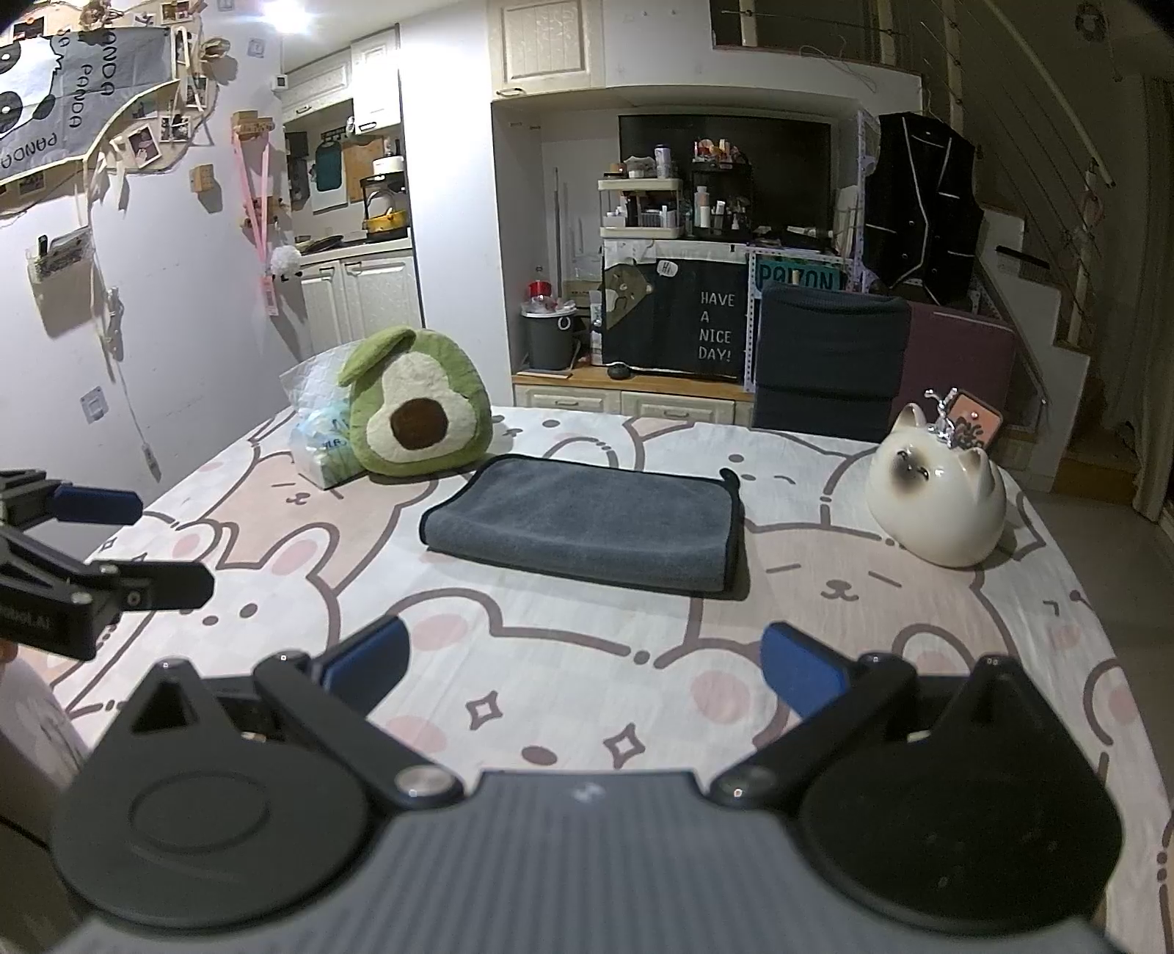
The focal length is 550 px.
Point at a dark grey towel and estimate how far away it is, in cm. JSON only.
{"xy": [564, 518], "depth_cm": 55.2}
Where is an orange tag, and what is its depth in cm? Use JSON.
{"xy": [976, 422], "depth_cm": 46.1}
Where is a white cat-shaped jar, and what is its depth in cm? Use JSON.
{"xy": [939, 498], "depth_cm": 44.6}
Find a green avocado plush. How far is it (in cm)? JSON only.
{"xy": [417, 392], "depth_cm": 62.9}
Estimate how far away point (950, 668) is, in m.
0.361
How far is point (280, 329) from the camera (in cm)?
118.8
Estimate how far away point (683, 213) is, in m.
2.029
